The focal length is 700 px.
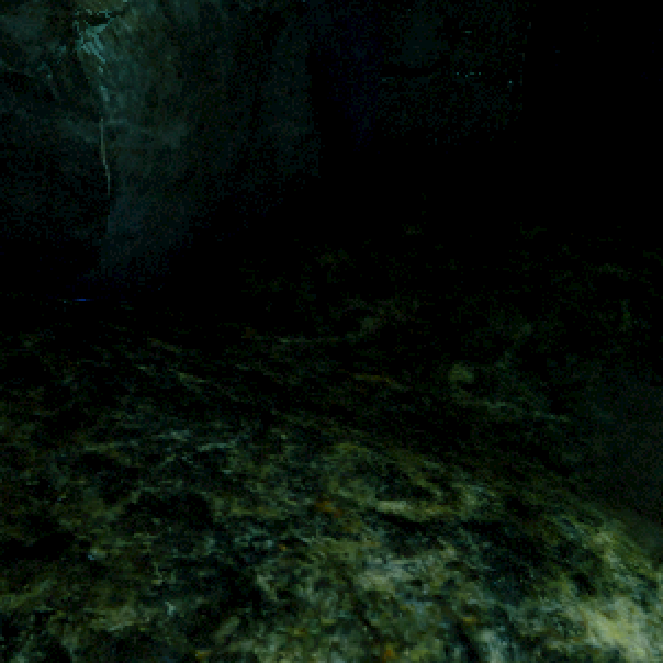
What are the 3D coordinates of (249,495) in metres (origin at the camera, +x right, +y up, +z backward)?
(-0.28, -0.59, -2.44)

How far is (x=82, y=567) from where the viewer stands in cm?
211

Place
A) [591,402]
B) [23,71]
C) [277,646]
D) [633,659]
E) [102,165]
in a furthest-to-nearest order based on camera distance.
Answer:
[591,402]
[102,165]
[23,71]
[633,659]
[277,646]

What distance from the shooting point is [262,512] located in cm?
237

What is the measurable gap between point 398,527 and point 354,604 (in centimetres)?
40

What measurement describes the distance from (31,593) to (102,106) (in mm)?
1841

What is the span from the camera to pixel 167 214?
3.65 meters

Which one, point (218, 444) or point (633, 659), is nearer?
point (633, 659)

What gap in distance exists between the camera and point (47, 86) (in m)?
2.89

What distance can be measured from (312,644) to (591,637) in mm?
926

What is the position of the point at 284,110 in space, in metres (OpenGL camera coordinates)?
(-0.24, 1.25, -4.38)

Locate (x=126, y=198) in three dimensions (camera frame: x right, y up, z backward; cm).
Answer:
(-86, 54, -327)

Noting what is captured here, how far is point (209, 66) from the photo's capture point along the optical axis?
11.5 ft

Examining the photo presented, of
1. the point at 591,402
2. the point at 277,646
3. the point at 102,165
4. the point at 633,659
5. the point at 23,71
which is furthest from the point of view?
the point at 591,402

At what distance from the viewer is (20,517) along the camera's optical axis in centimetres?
224

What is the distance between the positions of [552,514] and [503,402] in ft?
3.35

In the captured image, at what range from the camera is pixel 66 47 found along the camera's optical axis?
9.39ft

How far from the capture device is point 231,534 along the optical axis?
2269mm

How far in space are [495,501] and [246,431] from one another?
3.36 feet

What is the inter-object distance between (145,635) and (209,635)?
0.56ft

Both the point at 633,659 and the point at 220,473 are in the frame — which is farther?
the point at 220,473

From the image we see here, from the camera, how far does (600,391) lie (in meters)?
3.86

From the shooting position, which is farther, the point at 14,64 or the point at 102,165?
the point at 102,165
